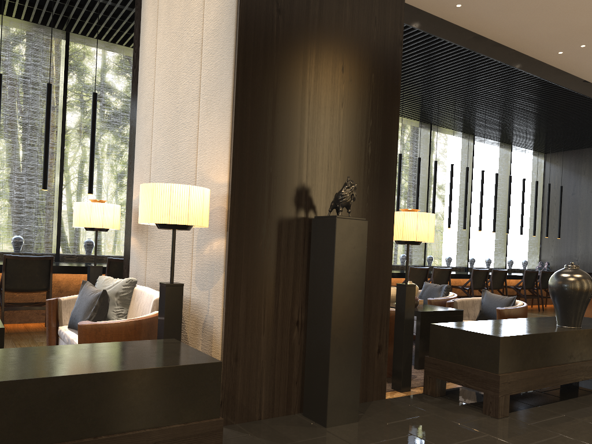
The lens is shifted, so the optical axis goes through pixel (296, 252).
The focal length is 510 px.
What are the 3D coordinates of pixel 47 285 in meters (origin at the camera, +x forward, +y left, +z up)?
(5.44, 2.64, -0.36)

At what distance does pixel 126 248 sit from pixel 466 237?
950 centimetres

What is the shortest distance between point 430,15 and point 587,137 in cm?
717

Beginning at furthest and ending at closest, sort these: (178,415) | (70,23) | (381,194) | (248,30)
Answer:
(70,23) → (381,194) → (248,30) → (178,415)

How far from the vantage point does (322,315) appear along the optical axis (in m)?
2.97

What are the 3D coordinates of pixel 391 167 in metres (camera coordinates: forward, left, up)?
(3.52, -0.65, 0.58)

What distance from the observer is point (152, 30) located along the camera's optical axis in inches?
166

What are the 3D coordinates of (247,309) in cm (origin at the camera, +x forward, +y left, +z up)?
(293, 28, -32)

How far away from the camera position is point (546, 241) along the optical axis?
1376 cm

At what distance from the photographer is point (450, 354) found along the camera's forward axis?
356cm

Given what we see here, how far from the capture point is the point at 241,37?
286 centimetres

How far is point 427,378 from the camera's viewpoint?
370 cm

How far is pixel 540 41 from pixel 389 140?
210 inches

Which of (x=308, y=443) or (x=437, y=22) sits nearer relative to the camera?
(x=308, y=443)

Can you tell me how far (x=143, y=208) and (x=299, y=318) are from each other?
1.13 m

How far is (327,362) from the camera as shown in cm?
292

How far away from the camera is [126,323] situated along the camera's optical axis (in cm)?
288

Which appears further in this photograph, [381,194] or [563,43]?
[563,43]

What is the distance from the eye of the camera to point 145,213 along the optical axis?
8.74 feet

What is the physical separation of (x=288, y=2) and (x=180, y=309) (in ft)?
6.21

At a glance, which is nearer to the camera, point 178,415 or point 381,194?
point 178,415

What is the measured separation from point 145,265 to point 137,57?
6.22ft

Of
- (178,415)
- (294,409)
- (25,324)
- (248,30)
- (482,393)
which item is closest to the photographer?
(178,415)
